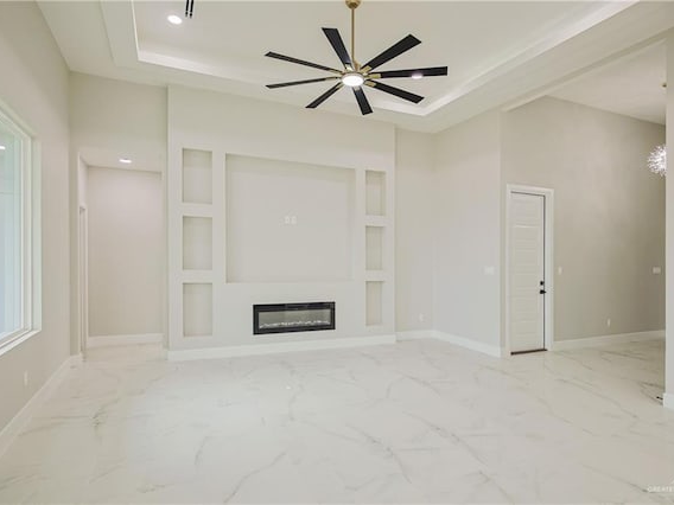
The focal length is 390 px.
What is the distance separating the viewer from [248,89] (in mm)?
5219

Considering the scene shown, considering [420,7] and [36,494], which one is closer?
[36,494]

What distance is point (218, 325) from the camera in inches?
211

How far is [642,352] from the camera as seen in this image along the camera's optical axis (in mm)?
5737

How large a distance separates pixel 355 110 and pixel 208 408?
4.56 meters

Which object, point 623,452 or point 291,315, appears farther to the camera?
point 291,315

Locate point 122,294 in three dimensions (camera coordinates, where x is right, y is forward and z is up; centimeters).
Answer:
(-337, 612, -66)

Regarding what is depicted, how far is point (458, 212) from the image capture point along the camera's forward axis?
20.9ft

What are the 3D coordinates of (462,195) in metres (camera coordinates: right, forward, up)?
(2.03, 6.30, 0.93)

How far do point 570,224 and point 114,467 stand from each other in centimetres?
639

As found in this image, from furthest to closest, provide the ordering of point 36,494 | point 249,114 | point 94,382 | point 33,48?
point 249,114 → point 94,382 → point 33,48 → point 36,494

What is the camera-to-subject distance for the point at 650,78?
5165 millimetres

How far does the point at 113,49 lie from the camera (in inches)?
166

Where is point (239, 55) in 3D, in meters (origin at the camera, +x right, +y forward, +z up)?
(-1.19, 4.72, 2.40)

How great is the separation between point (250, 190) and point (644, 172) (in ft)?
21.8

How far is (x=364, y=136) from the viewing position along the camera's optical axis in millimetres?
6283

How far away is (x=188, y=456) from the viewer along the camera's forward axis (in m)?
2.67

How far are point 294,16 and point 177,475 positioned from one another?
4.08 m

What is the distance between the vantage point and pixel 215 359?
5218mm

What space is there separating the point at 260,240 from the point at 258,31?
271 cm

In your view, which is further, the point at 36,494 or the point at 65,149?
the point at 65,149

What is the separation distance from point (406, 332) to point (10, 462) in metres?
5.25

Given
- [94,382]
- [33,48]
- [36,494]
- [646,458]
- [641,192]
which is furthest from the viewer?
[641,192]
